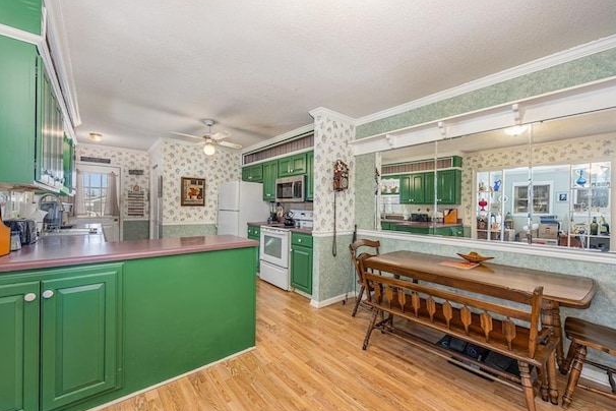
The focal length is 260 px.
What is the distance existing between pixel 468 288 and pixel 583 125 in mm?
1597

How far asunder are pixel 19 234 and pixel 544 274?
375 cm

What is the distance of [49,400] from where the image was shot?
138 cm

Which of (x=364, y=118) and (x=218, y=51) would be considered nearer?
(x=218, y=51)

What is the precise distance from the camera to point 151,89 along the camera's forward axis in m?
2.73

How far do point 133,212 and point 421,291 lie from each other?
5969 mm

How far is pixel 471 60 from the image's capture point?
6.96ft

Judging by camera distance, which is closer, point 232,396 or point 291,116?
point 232,396

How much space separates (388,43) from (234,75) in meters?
1.39

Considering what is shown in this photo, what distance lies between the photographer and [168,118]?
142 inches

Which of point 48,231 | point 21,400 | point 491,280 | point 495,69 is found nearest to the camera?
point 21,400

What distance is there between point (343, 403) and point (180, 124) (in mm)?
4017

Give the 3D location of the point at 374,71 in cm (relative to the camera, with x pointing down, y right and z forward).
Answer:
(-120, 60, 230)

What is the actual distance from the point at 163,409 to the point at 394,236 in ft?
8.74

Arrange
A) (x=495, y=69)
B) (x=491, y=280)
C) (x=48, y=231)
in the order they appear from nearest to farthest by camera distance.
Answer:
(x=491, y=280) → (x=495, y=69) → (x=48, y=231)

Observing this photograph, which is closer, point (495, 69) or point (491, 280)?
point (491, 280)

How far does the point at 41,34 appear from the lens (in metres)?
1.40

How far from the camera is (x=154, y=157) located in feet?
17.7

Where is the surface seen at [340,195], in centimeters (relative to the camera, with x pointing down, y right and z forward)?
(-13, 43, 346)

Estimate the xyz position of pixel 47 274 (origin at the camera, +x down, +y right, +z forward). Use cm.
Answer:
(37, -140, 136)

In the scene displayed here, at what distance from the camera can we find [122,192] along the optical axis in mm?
5482

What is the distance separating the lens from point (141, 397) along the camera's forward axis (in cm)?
165

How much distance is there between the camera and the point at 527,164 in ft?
7.36
